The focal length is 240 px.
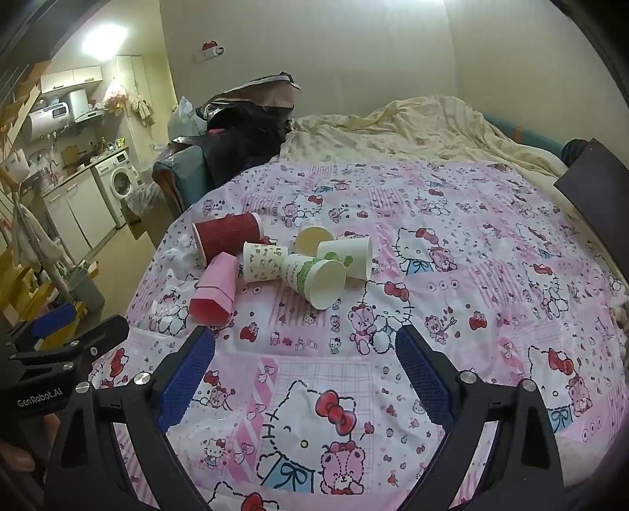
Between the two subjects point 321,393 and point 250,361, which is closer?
point 321,393

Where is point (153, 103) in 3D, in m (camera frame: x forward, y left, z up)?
(2.307, 2.077, 2.153)

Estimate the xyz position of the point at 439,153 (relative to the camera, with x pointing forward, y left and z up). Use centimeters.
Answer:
(91.6, -62.4, 49.6)

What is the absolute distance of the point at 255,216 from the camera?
466mm

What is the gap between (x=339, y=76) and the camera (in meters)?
1.275

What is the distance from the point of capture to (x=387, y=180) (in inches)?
26.60

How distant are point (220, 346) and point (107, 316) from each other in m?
1.419

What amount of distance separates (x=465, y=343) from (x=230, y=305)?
13.53 inches

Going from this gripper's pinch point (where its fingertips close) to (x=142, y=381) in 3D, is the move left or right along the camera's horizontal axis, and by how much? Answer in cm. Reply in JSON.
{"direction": "left", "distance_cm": 6.2}

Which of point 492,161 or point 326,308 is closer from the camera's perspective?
point 326,308

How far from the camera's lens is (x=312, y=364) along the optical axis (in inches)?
11.29

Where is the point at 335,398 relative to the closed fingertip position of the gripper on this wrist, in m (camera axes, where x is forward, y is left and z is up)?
(0.113, -0.034, -0.120)

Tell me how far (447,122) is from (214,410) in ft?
5.363

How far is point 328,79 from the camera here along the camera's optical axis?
4.254ft

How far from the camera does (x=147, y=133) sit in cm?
237.7

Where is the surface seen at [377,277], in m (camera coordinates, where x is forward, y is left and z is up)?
(0.395, -0.123, -0.027)

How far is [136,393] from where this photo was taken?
0.060m

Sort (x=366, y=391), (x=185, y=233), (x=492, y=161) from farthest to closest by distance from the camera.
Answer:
1. (x=492, y=161)
2. (x=185, y=233)
3. (x=366, y=391)

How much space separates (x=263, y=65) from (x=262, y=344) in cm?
173.2

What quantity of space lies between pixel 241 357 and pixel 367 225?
1.213 ft

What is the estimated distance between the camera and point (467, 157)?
32.86 inches

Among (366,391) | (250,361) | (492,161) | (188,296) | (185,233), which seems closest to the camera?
(366,391)

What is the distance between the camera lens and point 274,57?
3.942 feet

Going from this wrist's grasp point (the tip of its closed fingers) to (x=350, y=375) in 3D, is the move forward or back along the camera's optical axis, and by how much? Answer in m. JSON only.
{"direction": "forward", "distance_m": 0.137}

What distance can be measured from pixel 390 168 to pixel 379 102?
972mm

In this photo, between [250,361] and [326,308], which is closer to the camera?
[250,361]

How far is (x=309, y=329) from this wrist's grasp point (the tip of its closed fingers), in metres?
0.208
